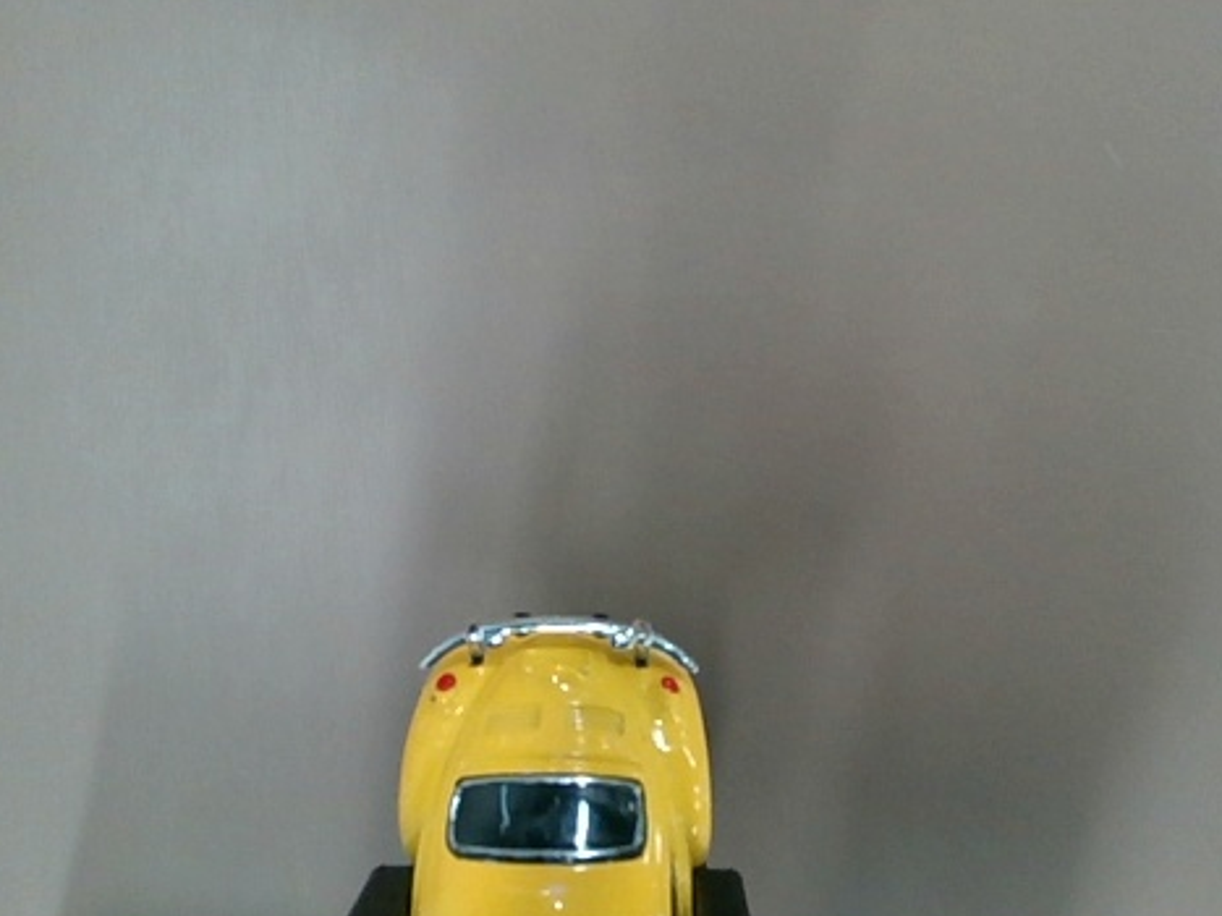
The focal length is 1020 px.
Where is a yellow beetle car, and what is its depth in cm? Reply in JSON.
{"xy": [553, 768], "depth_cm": 12.9}
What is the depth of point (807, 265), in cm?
30.6
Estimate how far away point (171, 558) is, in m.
0.288
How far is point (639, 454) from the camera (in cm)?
30.6
